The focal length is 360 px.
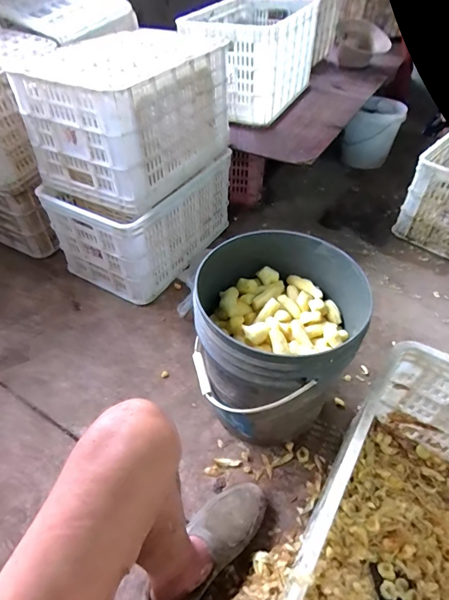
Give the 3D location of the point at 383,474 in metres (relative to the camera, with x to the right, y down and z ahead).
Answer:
(0.322, 0.351, 0.726)

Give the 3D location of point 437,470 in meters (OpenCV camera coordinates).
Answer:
(0.445, 0.354, 0.750)

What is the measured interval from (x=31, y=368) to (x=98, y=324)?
7.97 inches

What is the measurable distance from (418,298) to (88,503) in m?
1.104

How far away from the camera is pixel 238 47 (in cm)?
114.8

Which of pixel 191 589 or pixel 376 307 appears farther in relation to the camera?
pixel 376 307

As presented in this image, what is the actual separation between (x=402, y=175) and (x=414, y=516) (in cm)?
153.9

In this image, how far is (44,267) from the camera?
119.5cm

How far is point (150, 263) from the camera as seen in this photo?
991 millimetres

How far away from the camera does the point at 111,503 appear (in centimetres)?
29.2

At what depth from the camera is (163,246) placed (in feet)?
3.407

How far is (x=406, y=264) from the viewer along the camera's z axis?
1.244m

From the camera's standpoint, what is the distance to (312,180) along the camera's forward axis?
1698 mm

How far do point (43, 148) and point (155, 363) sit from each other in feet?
2.023

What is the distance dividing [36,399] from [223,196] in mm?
842

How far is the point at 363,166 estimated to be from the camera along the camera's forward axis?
1.671 metres

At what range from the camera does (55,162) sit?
0.921m

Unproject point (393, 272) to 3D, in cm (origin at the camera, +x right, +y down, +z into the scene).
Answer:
(56.6, -9.2, 120.2)

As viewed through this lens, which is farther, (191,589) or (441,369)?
(441,369)

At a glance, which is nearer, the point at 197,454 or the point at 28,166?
the point at 197,454

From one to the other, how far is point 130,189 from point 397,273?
889 millimetres

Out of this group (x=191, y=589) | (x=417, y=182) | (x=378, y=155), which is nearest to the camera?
(x=191, y=589)

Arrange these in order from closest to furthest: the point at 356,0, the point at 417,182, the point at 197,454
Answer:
the point at 197,454, the point at 417,182, the point at 356,0
